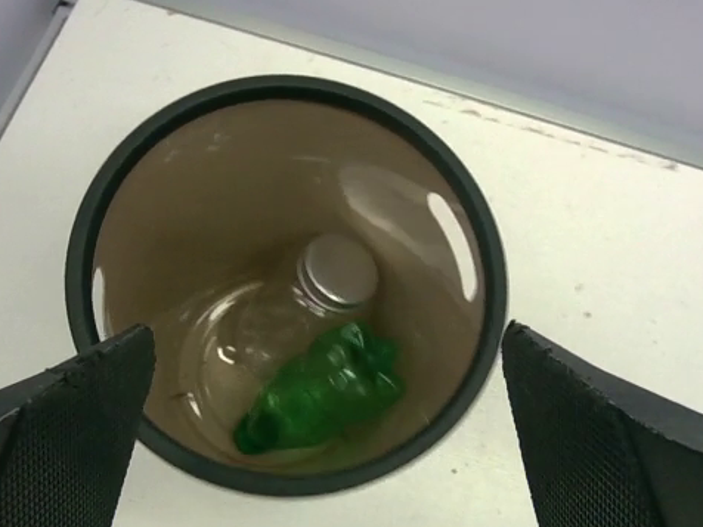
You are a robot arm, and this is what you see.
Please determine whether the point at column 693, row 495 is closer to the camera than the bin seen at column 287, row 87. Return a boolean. true
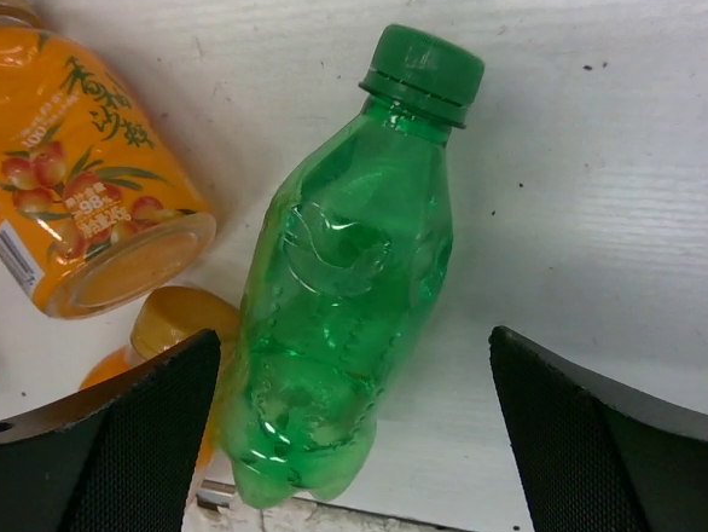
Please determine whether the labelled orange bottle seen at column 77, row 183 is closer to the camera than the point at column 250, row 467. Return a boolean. true
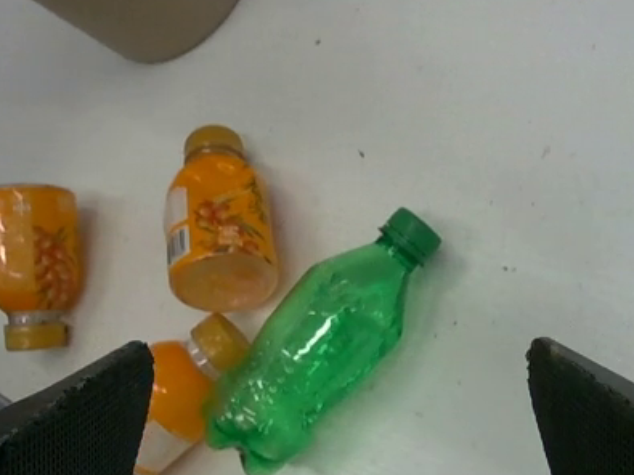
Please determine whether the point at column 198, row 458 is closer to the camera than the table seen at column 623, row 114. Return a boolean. false
